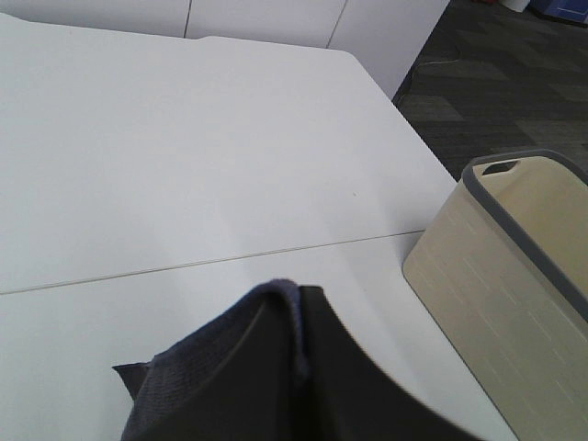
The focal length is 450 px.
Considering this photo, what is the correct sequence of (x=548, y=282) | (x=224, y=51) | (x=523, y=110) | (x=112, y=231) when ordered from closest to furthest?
(x=548, y=282), (x=112, y=231), (x=224, y=51), (x=523, y=110)

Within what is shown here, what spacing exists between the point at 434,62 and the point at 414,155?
2.557 meters

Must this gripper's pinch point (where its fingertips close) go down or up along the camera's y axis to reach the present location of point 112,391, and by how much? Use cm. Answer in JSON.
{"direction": "down", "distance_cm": 16.2}

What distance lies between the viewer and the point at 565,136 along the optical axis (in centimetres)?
304.4

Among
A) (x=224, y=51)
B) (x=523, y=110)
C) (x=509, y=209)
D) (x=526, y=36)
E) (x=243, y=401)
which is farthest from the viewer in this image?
(x=526, y=36)

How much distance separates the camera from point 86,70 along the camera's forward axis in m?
0.806

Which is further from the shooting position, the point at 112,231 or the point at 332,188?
the point at 332,188

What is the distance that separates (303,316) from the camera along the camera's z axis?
0.325ft

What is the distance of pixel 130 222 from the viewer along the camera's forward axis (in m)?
0.613

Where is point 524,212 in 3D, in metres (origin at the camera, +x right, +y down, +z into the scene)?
(0.381, 0.020, 0.750)

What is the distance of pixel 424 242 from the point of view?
65.8cm

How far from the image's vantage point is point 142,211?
632mm

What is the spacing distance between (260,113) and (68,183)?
0.390m

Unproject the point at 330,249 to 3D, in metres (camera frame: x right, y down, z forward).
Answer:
(0.059, 0.076, 0.698)

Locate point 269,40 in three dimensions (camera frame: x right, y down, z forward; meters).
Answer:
(-0.057, -0.402, 1.146)

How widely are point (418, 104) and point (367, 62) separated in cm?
146.4

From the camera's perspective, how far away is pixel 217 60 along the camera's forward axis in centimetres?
97.5

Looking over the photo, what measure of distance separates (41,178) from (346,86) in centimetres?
70.6

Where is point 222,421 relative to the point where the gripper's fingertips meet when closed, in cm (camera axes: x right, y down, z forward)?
(-1.0, -0.1, -5.8)

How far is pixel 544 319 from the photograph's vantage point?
0.521 m

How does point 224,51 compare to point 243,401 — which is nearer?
point 243,401

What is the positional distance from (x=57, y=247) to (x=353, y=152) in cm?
55.5

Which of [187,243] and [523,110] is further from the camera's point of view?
[523,110]

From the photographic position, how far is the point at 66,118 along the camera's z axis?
0.708 m

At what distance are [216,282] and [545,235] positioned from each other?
0.526 m

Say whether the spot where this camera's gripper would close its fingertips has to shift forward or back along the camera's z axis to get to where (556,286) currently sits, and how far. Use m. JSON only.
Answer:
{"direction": "forward", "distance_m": 0.378}

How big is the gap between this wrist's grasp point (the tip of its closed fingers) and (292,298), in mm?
16
